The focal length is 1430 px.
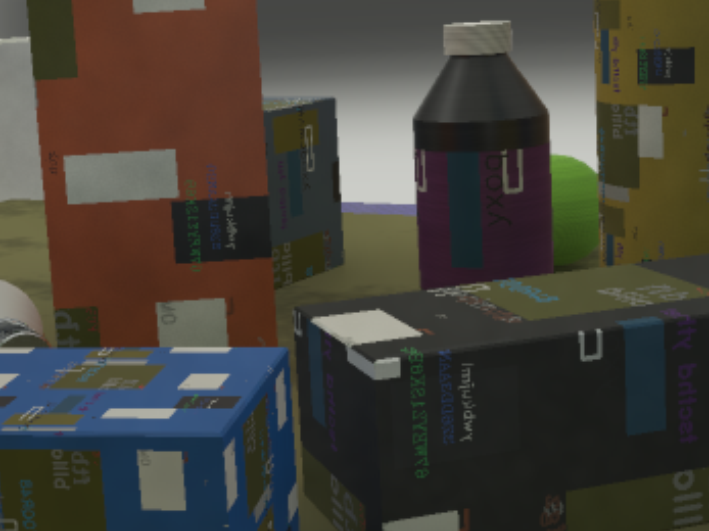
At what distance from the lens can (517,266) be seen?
634 mm

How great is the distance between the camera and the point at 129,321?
568mm

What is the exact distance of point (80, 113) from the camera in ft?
1.803

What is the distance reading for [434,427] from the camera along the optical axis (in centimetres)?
37.9

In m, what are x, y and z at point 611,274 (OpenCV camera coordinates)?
(0.081, 0.003, 0.457)

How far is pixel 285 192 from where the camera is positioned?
74.0 cm

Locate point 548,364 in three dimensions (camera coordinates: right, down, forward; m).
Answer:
(0.052, 0.026, 0.387)

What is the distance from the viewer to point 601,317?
15.89 inches

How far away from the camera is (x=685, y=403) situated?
1.325 feet

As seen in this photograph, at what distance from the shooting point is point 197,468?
1.024 ft

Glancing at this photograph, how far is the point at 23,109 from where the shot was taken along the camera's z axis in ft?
5.892
